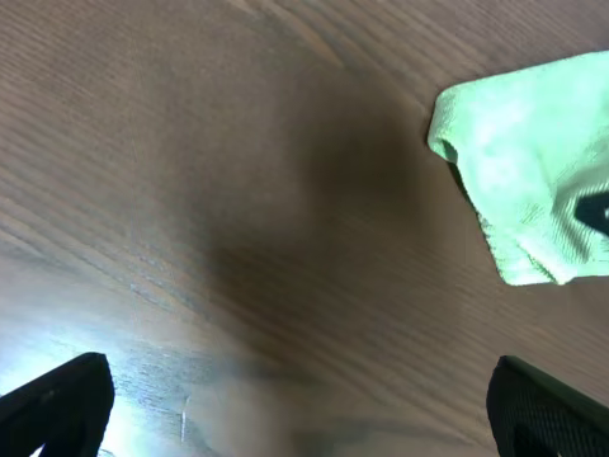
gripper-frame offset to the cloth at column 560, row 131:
right: 18.4 centimetres, up: 0.7 centimetres, forward: 21.7 centimetres
